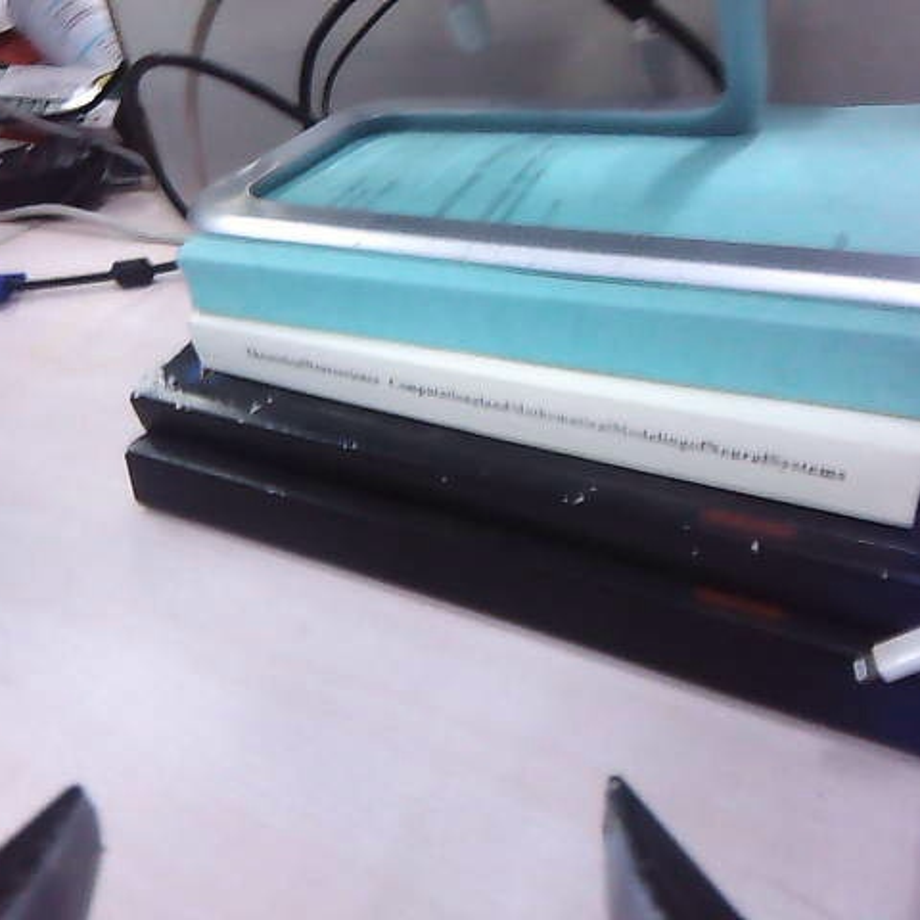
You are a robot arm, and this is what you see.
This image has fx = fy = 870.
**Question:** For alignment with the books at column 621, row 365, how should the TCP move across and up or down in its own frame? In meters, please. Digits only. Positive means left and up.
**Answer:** [-0.058, -0.028]

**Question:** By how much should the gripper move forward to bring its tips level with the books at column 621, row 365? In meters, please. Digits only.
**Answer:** 0.169

